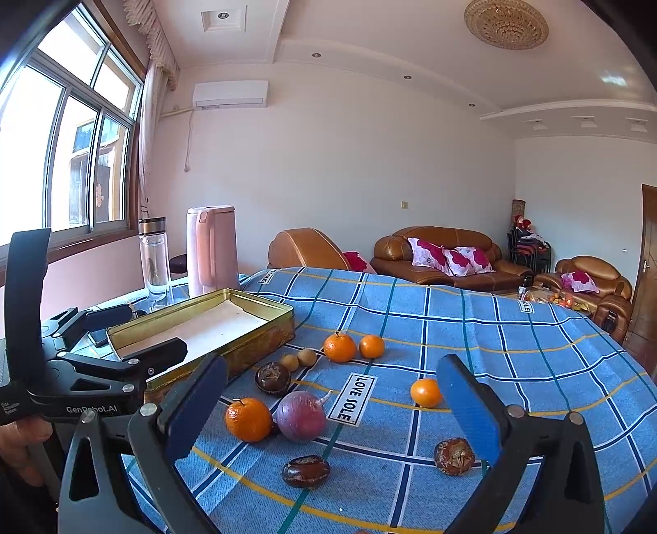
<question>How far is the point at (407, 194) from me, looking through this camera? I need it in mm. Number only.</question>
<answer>2912</answer>
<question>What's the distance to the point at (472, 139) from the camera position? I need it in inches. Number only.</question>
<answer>117.5</answer>
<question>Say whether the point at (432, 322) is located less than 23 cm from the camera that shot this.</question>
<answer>No.</answer>
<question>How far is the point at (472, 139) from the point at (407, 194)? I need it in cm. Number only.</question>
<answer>165.1</answer>
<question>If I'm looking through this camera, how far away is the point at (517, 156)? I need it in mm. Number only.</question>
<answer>3254</answer>
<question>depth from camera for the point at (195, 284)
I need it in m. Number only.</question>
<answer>0.547</answer>
